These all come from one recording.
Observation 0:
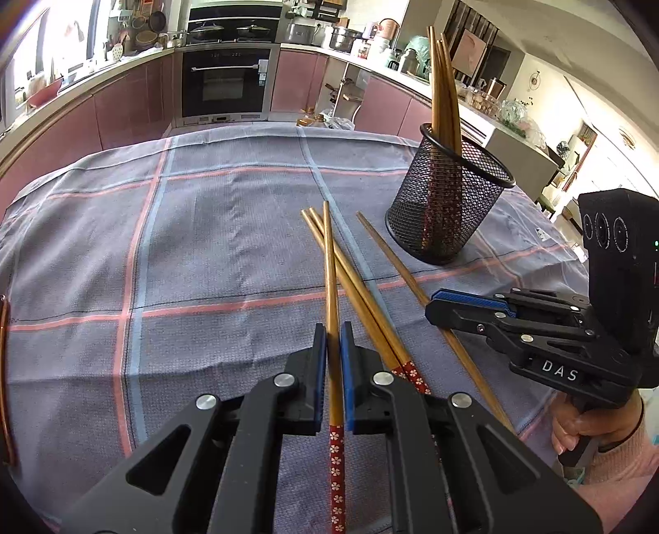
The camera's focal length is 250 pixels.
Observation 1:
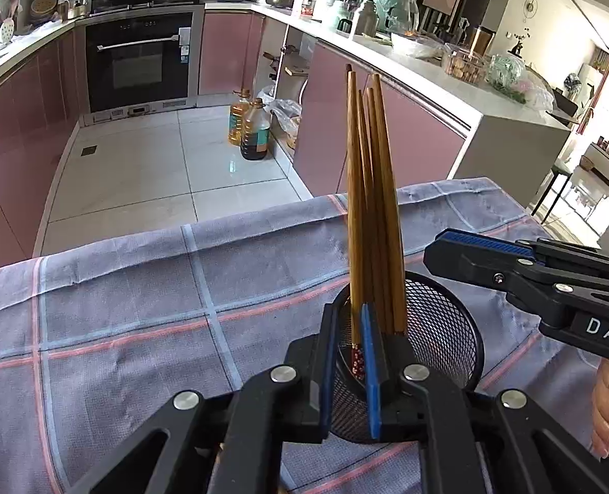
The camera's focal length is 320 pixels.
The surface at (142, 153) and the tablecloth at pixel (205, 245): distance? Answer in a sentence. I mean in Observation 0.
Taking depth into account, the surface at (142, 153) and the tablecloth at pixel (205, 245) are 19.5 cm apart.
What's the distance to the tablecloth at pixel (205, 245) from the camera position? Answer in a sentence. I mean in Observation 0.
From the look of it, the tablecloth at pixel (205, 245) is 16.5 cm from the camera.
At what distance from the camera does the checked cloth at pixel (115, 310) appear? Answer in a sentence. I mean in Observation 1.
From the look of it, the checked cloth at pixel (115, 310) is 22.7 cm from the camera.
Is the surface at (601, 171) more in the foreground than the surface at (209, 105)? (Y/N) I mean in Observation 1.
N
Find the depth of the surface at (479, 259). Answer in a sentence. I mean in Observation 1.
The distance between the lens and the surface at (479, 259) is 12.5 cm.
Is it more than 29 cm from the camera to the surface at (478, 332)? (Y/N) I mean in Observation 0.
N
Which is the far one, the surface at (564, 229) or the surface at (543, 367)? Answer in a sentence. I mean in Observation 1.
Ranking the surface at (564, 229) and the surface at (543, 367) by depth, the farther comes out as the surface at (564, 229).
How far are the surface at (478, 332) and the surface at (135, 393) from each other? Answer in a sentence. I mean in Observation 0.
From the surface at (478, 332) to the surface at (135, 393) it is 19.5 cm.
